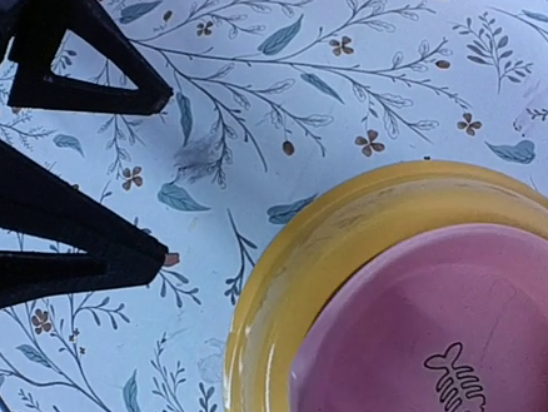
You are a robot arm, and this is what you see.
- From this vantage point, how far off is the pink bowl at pixel (459, 368)?
- about 15.5 cm
- How far does point (372, 50) lie from the point of view of this shot?
- about 22.7 cm
- In terms of distance from the camera, by what margin does point (446, 127) exceed point (4, 169)?
- about 12.6 cm
- nearer the camera? point (59, 40) or point (298, 34)
- point (59, 40)
- What's the distance between point (446, 127) and the pink bowl at pixel (459, 368)?
- about 12.1 cm
- what is distance between point (372, 50) and point (405, 137)
- about 5.6 cm
- What's the depth of point (405, 137) in this frame?
- about 21.1 cm
- Point (442, 125) is less than 40 cm from camera, true? Answer yes or no.
- yes
